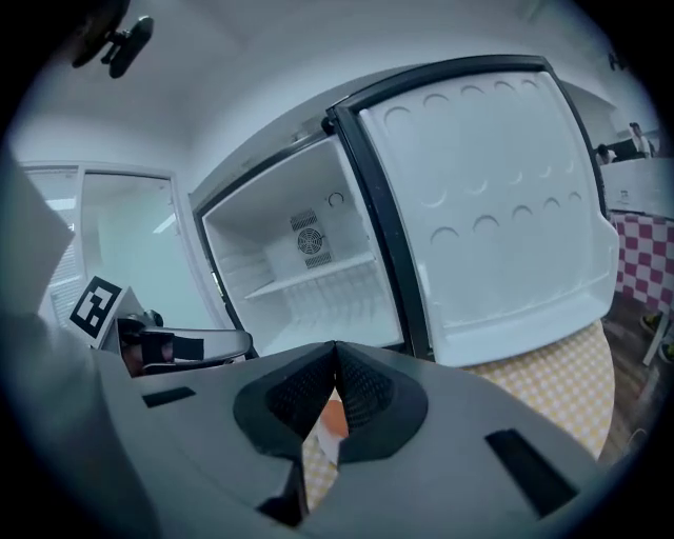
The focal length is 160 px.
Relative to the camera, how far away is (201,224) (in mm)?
333

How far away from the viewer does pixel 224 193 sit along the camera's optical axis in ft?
0.989

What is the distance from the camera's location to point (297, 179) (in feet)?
1.118

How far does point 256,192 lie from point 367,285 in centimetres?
40.1

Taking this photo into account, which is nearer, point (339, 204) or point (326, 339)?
point (326, 339)

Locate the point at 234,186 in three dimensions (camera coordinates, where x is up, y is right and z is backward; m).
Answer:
(0.173, -0.225, -0.294)

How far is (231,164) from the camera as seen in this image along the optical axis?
122.2 centimetres

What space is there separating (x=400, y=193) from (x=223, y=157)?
5.705ft

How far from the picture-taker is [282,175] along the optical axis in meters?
0.303

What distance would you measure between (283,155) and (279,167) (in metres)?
0.026

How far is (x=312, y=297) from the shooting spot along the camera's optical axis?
539 millimetres

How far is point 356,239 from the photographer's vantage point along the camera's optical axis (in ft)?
1.536

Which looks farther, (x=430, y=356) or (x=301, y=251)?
(x=301, y=251)

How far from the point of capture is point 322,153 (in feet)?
0.883

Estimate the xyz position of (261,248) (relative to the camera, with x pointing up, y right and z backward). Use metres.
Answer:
(0.057, -0.259, -0.519)

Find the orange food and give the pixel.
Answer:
(333, 418)

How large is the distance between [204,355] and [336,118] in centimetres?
33.0

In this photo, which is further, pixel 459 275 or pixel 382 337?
pixel 382 337
